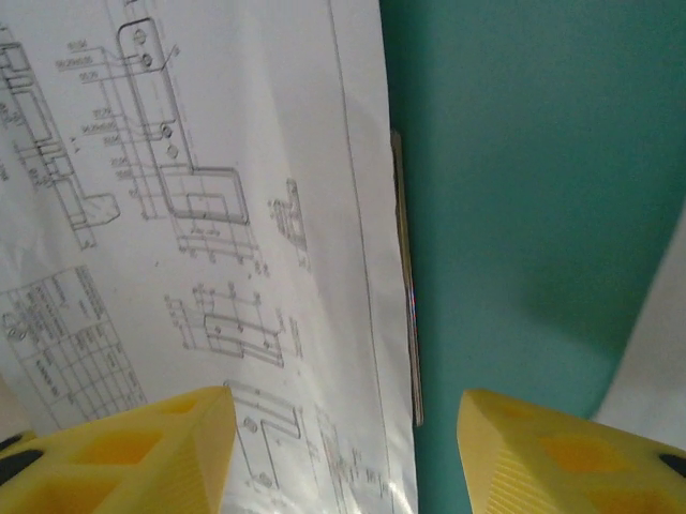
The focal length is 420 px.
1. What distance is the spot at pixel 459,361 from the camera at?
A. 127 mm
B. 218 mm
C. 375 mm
A
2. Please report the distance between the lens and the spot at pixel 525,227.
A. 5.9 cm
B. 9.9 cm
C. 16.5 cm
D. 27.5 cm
B
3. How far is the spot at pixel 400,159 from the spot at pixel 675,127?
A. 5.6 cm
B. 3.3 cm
A
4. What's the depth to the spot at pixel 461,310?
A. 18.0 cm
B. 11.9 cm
B
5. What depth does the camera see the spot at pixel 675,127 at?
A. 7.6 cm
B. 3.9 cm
A
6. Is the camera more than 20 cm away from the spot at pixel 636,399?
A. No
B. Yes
A
